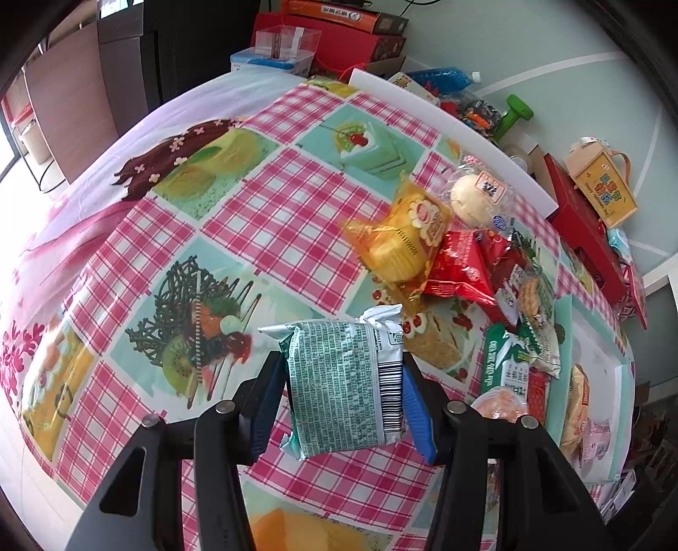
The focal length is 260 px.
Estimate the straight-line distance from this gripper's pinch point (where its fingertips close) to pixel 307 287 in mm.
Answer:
68

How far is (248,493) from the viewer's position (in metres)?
0.121

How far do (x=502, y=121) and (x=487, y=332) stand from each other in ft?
1.838

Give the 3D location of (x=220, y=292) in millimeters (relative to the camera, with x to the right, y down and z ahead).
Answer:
(-81, 1, 167)

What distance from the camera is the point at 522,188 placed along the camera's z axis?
12.70 inches

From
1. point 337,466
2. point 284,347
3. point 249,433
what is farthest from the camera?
point 337,466

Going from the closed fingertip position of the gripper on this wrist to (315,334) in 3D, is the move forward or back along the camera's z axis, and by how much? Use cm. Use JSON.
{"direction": "back", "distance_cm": 1.8}

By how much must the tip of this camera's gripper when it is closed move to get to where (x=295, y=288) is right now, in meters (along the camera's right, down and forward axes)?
(-0.030, -0.037, 0.050)

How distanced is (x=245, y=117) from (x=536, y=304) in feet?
1.171

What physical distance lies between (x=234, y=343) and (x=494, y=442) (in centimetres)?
15.2

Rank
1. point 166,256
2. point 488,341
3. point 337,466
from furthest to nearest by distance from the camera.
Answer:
point 488,341 → point 166,256 → point 337,466

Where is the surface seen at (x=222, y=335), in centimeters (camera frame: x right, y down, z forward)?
(-7.5, 2.9, 15.7)

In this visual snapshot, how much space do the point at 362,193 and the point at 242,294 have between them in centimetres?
14.1

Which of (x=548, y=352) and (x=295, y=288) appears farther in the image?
(x=548, y=352)

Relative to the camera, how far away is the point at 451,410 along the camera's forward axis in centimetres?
7.4

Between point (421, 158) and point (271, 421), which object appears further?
point (421, 158)

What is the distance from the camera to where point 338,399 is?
4.07 inches

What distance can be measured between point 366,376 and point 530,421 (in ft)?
0.230

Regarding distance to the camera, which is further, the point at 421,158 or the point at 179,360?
the point at 421,158

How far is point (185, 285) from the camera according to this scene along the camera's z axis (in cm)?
16.2

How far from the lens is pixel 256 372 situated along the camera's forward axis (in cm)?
15.4

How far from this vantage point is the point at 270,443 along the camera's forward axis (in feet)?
0.455

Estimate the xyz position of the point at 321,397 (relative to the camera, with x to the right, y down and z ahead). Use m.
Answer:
(-0.007, 0.044, 0.103)

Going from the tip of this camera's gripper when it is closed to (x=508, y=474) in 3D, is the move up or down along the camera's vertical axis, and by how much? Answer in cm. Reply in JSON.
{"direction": "down", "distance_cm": 2.2}

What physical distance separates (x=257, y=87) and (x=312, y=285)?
30.7 cm

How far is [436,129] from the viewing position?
304mm

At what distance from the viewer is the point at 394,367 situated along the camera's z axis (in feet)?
0.354
